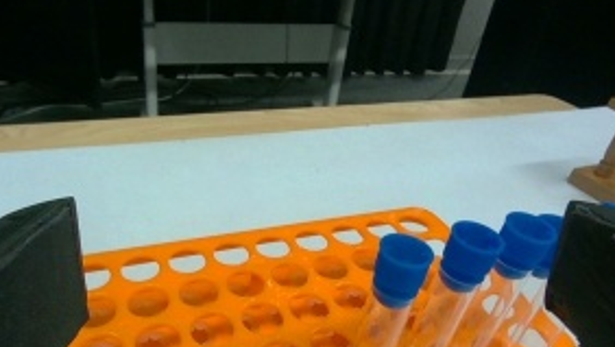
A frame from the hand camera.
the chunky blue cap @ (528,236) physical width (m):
0.015
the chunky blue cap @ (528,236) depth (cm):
15.9
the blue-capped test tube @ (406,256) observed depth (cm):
14.3
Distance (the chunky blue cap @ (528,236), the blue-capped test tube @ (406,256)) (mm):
49
